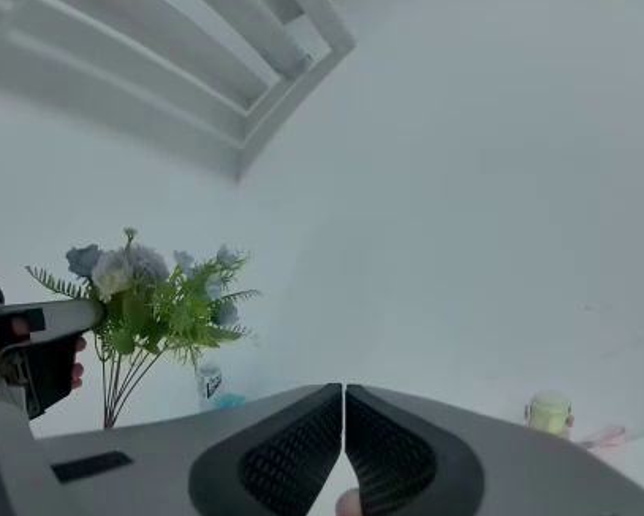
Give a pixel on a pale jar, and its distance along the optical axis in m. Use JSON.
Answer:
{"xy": [551, 413], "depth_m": 0.226}

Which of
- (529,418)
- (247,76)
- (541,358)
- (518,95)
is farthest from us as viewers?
(247,76)

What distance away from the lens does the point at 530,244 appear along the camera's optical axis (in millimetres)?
396

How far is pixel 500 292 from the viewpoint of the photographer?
418 millimetres

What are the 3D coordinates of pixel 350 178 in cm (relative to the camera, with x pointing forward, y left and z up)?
(65.2, -7.7, 22.4)

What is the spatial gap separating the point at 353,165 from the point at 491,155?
359mm

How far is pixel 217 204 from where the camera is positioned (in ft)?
2.786

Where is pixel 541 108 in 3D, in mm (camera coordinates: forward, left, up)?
(396, -525, 381)

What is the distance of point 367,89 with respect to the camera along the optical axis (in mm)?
667

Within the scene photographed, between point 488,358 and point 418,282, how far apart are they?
0.748ft

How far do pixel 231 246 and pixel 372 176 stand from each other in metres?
0.565

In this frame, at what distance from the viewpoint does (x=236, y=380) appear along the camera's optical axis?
728 mm

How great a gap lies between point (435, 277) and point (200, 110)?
98.8 centimetres

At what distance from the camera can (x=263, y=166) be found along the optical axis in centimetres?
85.6

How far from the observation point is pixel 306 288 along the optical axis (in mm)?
677

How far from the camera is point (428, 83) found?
565mm

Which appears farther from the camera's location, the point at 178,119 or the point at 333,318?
the point at 178,119

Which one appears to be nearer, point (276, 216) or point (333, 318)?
point (333, 318)
